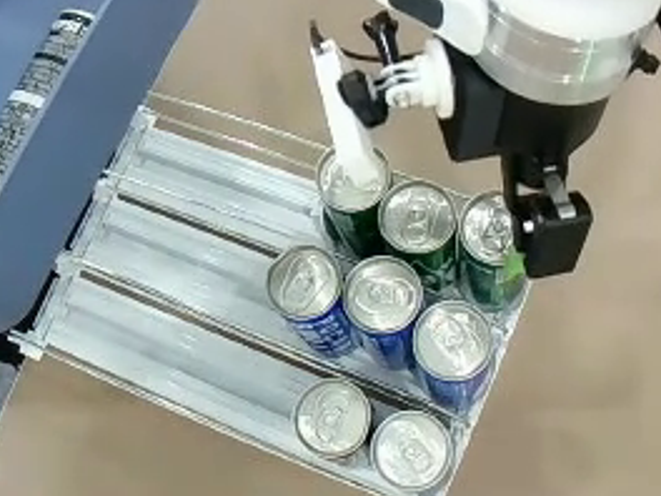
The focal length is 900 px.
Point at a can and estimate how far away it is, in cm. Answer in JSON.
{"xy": [384, 294], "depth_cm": 57.0}
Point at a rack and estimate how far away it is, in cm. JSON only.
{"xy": [156, 306], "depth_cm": 75.4}
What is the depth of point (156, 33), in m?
0.513
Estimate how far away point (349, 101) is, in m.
0.426
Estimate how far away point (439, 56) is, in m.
0.408
